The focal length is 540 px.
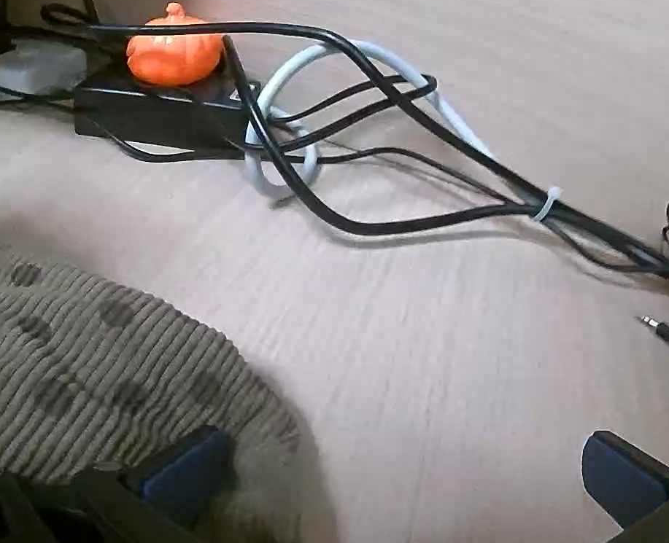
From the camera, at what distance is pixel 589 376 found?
0.223 m

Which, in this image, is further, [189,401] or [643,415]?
[643,415]

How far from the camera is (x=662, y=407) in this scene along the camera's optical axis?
21.3cm

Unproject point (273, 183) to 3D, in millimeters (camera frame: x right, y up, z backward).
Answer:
(-34, 48, -298)

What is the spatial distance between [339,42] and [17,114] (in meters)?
0.231

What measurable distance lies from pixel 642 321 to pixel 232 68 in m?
0.247

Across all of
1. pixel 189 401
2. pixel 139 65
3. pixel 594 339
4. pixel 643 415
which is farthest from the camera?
pixel 139 65

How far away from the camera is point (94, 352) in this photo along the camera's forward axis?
0.372ft

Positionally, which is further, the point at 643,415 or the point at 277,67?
the point at 277,67

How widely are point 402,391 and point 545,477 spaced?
0.062 m

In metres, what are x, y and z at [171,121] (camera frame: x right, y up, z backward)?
(-0.095, 0.086, -0.299)

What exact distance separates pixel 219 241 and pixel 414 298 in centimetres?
9.3

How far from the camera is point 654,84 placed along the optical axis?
0.841 feet

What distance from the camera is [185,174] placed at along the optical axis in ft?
0.948

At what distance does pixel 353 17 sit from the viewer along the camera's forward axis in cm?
29.5

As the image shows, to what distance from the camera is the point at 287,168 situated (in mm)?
233

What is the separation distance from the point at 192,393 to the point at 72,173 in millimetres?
203

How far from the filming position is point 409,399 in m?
0.197

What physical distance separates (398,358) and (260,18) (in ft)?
0.743

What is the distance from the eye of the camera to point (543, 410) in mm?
203

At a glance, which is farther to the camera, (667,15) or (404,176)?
(404,176)

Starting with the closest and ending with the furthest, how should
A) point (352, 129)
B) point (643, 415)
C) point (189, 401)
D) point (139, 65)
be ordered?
1. point (189, 401)
2. point (643, 415)
3. point (139, 65)
4. point (352, 129)

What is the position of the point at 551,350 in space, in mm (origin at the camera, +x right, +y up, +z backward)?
(97, -35, -232)
